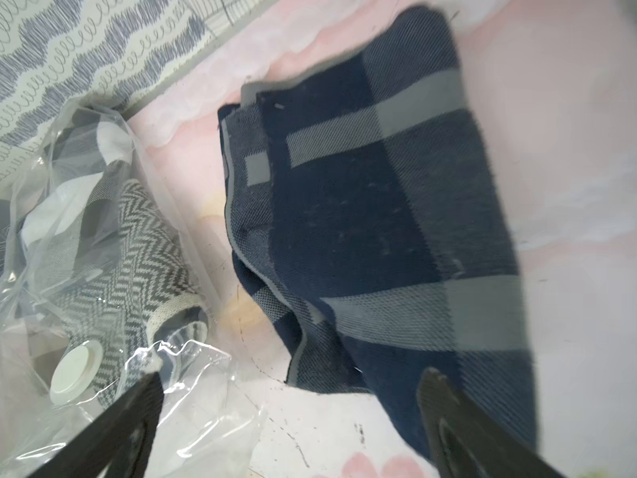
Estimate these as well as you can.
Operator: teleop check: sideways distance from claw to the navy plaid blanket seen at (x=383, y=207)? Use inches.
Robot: 2.7 inches right.
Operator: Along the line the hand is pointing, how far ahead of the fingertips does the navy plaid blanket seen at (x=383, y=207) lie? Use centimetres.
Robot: 11.8 centimetres.
